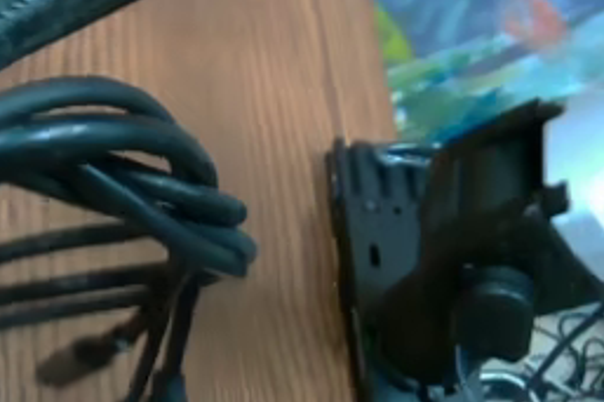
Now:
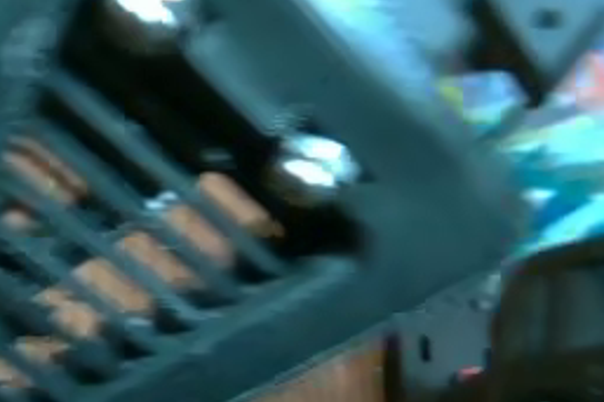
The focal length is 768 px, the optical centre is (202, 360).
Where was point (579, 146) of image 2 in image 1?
[530, 86]
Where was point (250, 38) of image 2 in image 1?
out of view
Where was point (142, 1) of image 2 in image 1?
out of view
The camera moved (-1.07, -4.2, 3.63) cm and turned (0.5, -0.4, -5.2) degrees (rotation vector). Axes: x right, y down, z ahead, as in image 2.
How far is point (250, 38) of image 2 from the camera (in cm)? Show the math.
In image 1: out of view, so can't triangulate
Depth ≈ 6.7 cm
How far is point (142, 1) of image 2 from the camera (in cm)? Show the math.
In image 1: out of view, so can't triangulate
Depth ≈ 6.5 cm
